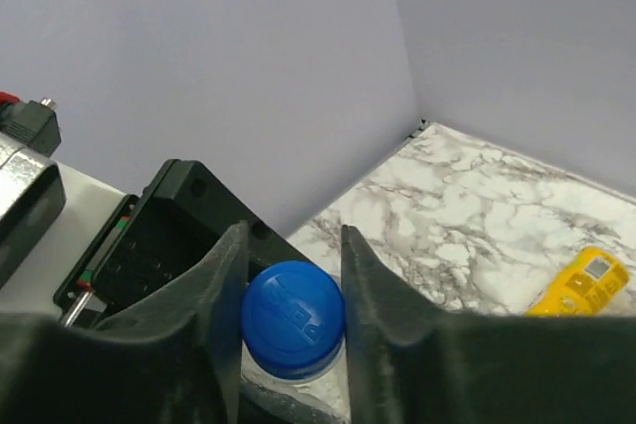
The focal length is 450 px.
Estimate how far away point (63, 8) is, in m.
0.553
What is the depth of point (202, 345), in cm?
8.6
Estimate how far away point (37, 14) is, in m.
0.539
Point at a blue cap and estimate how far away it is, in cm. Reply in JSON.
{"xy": [292, 316], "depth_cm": 11.9}
